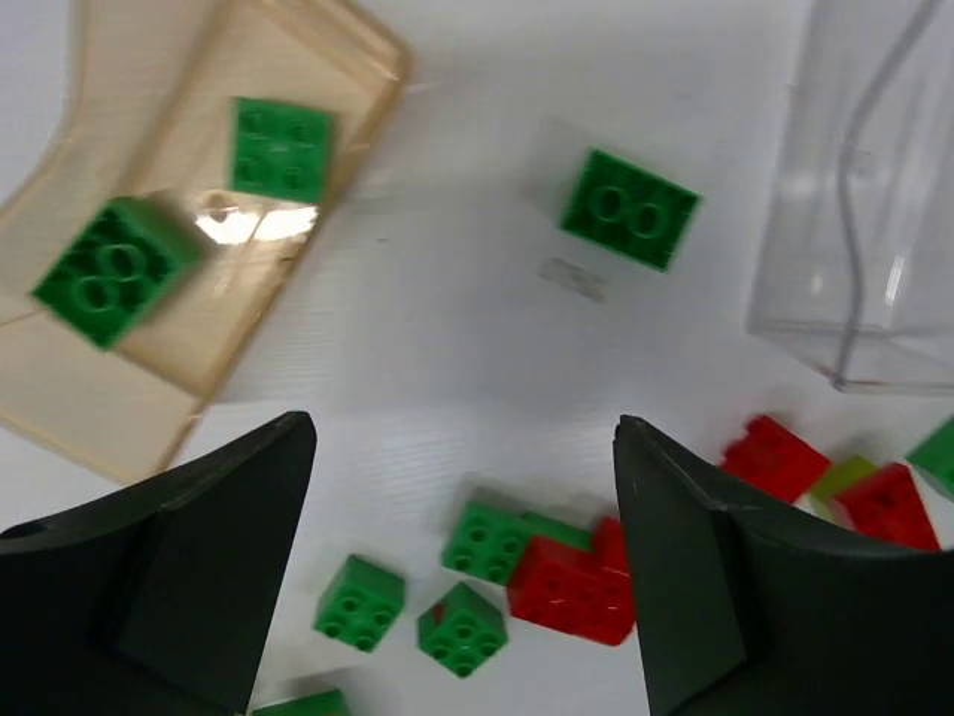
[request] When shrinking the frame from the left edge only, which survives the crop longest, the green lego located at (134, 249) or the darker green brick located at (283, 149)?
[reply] The darker green brick
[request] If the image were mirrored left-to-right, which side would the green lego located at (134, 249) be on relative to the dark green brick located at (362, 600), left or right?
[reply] Right
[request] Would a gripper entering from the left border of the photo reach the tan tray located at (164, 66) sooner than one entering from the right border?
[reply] Yes
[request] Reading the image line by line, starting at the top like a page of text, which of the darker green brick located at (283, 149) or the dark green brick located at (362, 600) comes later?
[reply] The dark green brick
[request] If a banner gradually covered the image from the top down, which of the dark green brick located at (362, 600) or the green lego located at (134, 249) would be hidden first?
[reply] The green lego
